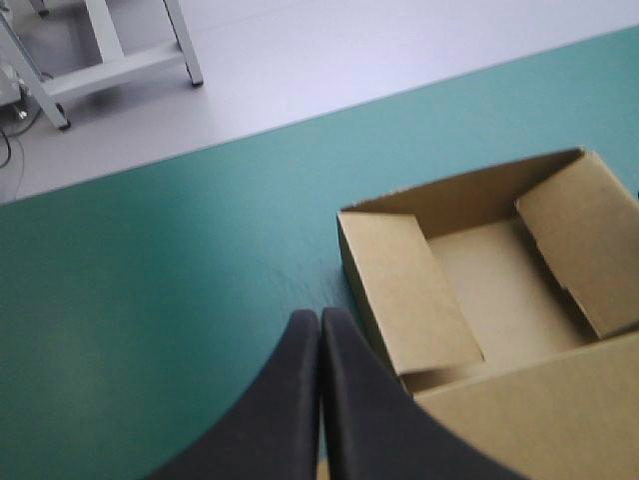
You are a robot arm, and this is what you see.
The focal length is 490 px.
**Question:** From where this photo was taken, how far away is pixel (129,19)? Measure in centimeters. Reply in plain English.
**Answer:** Seen from the camera, pixel (129,19) lies at a depth of 221.5 centimeters.

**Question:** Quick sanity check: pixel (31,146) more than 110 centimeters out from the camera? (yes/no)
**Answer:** yes

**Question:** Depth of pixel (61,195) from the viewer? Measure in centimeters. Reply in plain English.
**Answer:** In camera coordinates, pixel (61,195) has a depth of 73.3 centimeters.

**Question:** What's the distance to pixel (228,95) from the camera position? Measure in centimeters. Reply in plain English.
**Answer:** From the lens, pixel (228,95) is about 188.1 centimeters away.

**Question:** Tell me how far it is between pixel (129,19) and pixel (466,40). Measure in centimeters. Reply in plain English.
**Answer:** Measured in 3D, the distance from pixel (129,19) to pixel (466,40) is 145.5 centimeters.

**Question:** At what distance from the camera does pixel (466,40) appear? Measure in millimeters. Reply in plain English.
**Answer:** Along the camera's viewing axis, pixel (466,40) is 1918 millimeters out.

